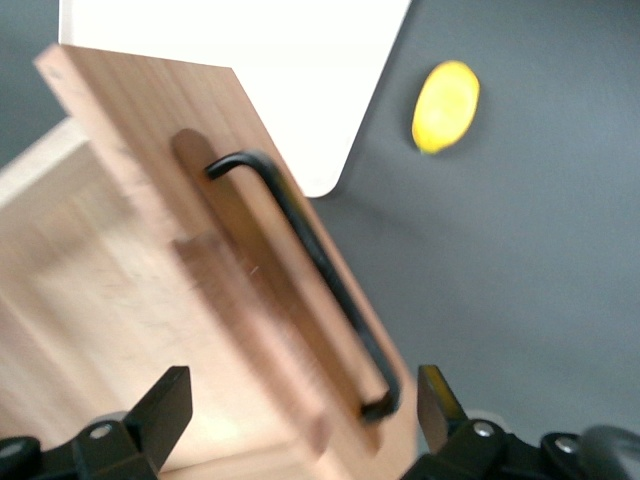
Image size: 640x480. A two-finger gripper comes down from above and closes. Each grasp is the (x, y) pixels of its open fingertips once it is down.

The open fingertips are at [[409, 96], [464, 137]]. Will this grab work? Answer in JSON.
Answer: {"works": true}

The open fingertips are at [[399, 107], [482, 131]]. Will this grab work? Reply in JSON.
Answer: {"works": true}

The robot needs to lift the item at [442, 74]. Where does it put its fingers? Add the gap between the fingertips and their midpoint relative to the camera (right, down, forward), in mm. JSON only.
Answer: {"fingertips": [[407, 102], [481, 116]], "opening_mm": 74, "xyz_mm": [119, -131, 384]}

